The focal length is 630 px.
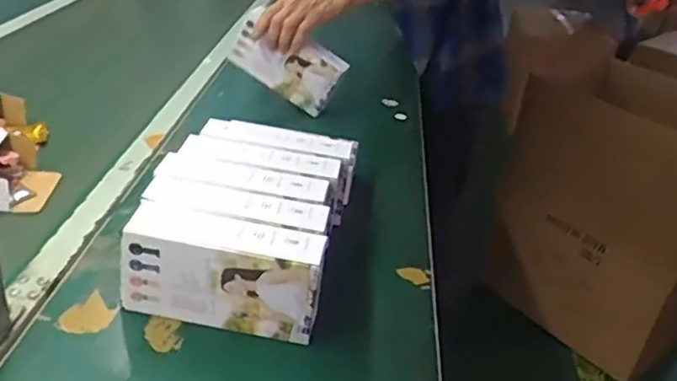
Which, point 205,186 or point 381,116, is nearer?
point 205,186

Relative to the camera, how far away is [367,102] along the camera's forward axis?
116.4 cm

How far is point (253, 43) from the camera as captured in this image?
1040 mm

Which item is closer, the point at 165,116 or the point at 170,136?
the point at 170,136

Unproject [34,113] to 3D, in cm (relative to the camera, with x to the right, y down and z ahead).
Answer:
(-110.3, -28.0, 229.4)

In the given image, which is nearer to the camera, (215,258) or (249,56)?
(215,258)

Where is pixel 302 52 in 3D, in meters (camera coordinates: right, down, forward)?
(-0.058, -0.224, 1.026)

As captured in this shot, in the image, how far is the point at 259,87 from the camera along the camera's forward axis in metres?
1.085

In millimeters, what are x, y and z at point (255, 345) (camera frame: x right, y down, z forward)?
(-81, 151, 619)

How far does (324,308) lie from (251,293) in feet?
0.295

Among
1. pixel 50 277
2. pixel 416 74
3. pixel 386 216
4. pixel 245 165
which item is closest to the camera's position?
pixel 50 277

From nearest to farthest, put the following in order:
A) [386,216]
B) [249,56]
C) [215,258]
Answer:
1. [215,258]
2. [386,216]
3. [249,56]

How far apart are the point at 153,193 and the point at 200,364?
6.89 inches

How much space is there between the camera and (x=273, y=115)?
1098 millimetres

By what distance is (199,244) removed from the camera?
585mm

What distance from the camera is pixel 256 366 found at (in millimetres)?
603

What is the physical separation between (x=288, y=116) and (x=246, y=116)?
2.87 inches

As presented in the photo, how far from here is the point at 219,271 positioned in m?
0.595

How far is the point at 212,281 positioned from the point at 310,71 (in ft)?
1.743

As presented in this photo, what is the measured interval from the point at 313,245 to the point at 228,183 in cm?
13.9

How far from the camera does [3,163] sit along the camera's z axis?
0.780m

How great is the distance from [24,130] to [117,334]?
440 mm

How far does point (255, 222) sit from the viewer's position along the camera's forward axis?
0.627 meters
